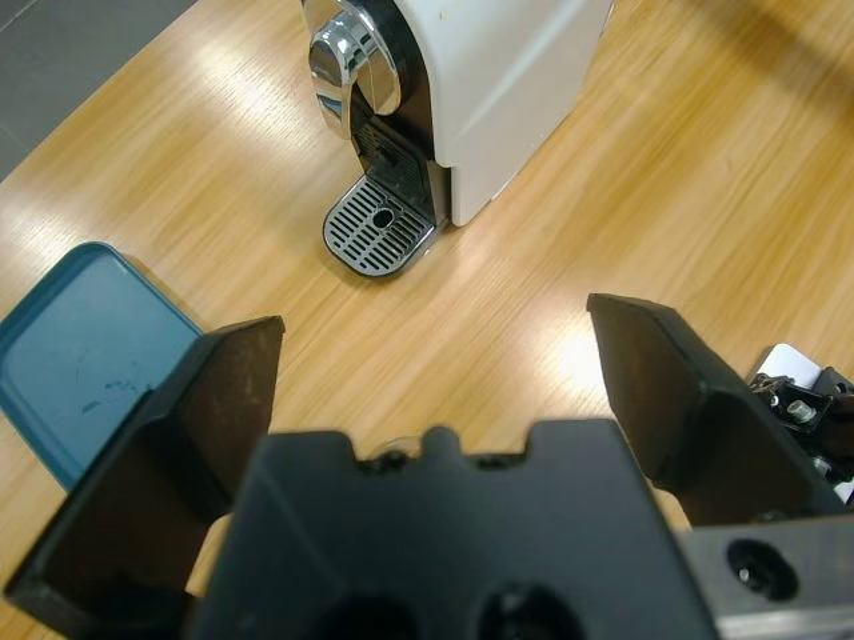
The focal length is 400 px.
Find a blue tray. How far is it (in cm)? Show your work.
Position in the image: (94, 339)
Opposite edges: (14, 427), (150, 284)
Apparent span = √((150 − 14)² + (427 − 284)²) = 197 px
Real span ≈ 17.3 cm
Depth = focal length × real span / apparent span = 400 × 17.3 / 197 = 35.1 cm
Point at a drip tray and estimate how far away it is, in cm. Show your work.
Position in the image: (375, 232)
Opposite edges: (337, 204), (410, 259)
Apparent span = √((410 − 337)² + (259 − 204)²) = 91 px
Real span ≈ 8.4 cm
Depth = focal length × real span / apparent span = 400 × 8.4 / 91 = 36.9 cm
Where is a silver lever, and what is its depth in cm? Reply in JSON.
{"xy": [348, 52], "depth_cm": 19.5}
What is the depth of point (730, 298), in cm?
34.7
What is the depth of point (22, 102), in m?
1.356
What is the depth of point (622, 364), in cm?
10.7
